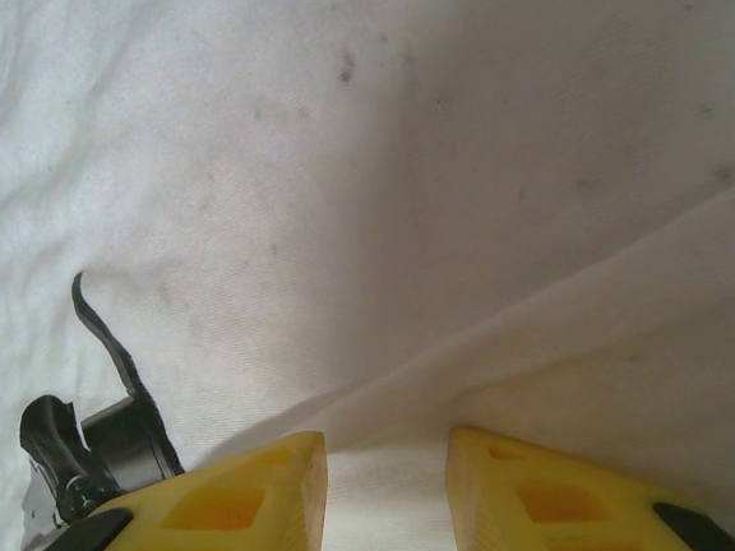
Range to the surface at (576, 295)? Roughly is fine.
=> approximately 7 centimeters
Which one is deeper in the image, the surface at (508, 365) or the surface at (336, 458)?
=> the surface at (336, 458)
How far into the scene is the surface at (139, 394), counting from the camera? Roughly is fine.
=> approximately 15 centimeters
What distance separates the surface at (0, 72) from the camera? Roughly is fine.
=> approximately 15 centimeters
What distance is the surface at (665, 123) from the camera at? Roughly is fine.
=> approximately 6 centimeters
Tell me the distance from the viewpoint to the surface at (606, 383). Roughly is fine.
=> approximately 8 centimeters
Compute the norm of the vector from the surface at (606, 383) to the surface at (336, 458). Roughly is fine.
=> approximately 6 centimeters
